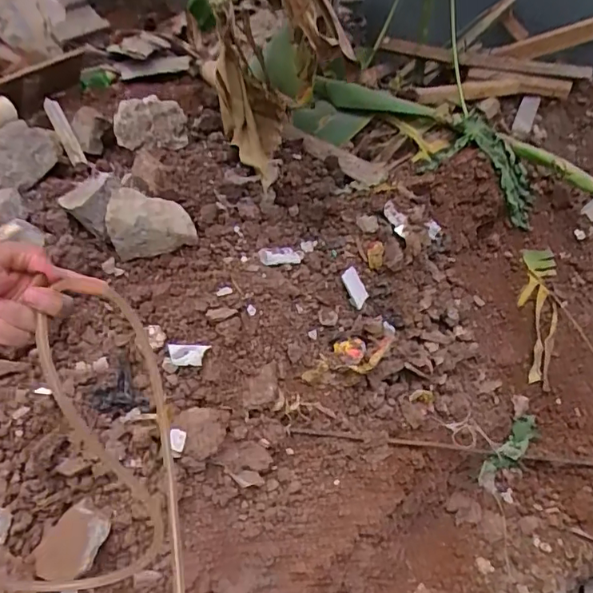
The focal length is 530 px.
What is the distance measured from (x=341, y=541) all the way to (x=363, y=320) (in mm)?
451

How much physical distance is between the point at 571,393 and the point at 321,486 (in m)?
0.816

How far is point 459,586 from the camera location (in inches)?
48.03

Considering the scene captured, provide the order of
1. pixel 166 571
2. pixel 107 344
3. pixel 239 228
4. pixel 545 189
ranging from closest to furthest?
1. pixel 166 571
2. pixel 107 344
3. pixel 239 228
4. pixel 545 189

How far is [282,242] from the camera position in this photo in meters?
1.211

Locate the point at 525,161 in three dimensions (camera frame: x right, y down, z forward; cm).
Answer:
(67.3, -39.8, 155.4)

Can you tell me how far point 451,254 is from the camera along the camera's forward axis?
4.486ft

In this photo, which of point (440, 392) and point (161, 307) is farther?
point (440, 392)

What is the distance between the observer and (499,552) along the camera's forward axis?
128.3 cm

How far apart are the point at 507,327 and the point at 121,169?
1.133 m

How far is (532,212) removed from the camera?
5.040ft

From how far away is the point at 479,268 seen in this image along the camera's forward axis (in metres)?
1.432

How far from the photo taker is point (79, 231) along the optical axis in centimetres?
117.8

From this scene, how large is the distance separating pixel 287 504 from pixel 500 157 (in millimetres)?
1080

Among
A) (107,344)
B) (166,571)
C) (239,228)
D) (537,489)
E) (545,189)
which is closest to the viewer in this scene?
(166,571)

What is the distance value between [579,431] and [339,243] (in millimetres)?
850

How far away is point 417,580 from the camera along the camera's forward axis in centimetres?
121.7

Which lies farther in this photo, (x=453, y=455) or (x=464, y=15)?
(x=464, y=15)

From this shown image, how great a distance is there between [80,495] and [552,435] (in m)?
1.170

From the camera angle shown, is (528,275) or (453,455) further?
(528,275)

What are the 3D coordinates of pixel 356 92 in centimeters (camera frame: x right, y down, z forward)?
(17.9, -60.5, 156.6)

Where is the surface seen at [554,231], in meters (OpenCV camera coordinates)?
(0.765, -0.193, 1.569)

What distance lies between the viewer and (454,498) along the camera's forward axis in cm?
131.7
